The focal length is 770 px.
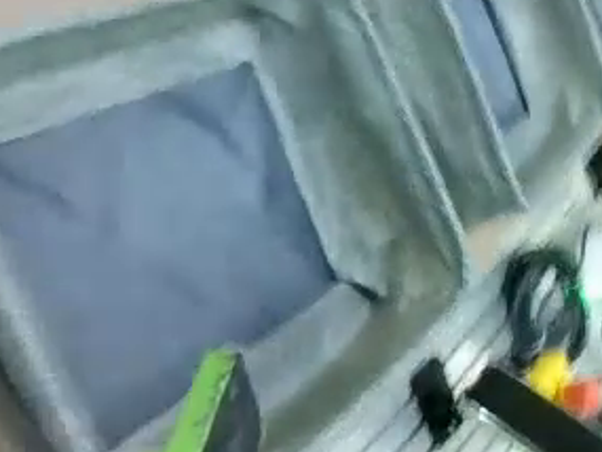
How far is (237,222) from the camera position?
0.457m

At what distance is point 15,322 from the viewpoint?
26.6 cm

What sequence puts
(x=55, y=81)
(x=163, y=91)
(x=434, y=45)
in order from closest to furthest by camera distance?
(x=55, y=81)
(x=163, y=91)
(x=434, y=45)

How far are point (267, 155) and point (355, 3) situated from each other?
110mm

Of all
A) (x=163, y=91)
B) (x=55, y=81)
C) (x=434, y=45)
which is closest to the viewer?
(x=55, y=81)

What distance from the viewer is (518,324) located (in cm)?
90.7

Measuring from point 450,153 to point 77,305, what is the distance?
27.8 cm

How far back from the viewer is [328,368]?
46.2 cm

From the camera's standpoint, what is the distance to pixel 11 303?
266mm

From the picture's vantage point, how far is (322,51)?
1.596 feet

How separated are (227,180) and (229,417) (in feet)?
1.111

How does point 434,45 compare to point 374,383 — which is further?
point 434,45

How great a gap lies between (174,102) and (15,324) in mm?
205

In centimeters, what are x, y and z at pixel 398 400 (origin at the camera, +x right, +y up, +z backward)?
(9.4, -17.3, -73.9)

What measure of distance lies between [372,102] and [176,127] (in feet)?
0.411

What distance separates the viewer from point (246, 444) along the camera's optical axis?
0.426 ft

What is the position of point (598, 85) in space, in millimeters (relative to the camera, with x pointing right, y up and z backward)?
(293, 134, -704)

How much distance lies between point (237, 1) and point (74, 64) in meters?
0.101

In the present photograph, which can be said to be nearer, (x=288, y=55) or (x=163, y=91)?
(x=163, y=91)

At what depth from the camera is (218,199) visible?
449mm

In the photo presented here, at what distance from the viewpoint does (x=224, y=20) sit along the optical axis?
0.463 meters

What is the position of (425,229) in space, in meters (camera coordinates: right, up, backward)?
(0.081, -0.003, -0.493)
